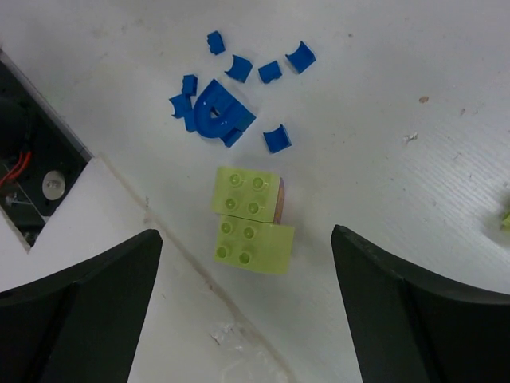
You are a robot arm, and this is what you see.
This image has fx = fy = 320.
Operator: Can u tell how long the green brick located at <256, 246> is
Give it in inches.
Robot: roughly 2 in
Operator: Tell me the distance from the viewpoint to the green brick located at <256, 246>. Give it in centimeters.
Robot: roughly 20 cm
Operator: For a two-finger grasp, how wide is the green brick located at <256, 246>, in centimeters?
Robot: roughly 3 cm
